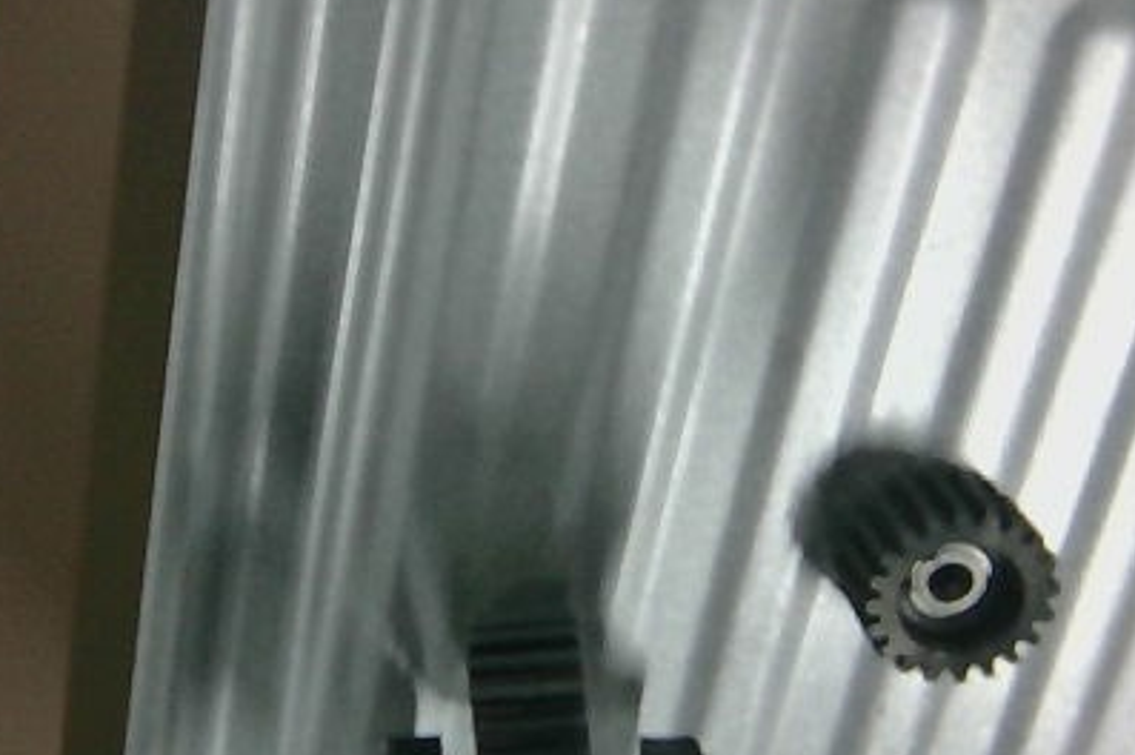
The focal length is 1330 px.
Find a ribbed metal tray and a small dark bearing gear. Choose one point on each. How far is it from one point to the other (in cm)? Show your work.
Ribbed metal tray: at (744, 64), depth ≈ 13.6 cm
Small dark bearing gear: at (942, 570), depth ≈ 14.5 cm
Gap across the image ≈ 5.8 cm
Depth gap = 14.5 − 13.6 = 0.9 cm
Straight-line distance = √(gap across the image² + depth gap²) = √(5.8² + 0.9²) = 5.9 cm
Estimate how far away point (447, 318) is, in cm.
14.3
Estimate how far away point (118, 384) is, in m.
0.15
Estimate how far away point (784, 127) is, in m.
0.14
